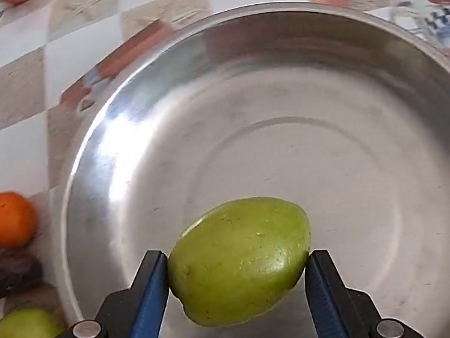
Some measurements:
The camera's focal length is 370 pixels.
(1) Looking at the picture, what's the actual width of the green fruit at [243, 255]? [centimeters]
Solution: 4.8 centimeters.
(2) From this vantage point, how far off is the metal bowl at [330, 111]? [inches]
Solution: 8.0 inches.
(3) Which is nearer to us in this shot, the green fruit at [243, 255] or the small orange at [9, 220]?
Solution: The green fruit.
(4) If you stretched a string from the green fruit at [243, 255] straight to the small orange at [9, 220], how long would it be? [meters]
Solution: 0.151 meters.
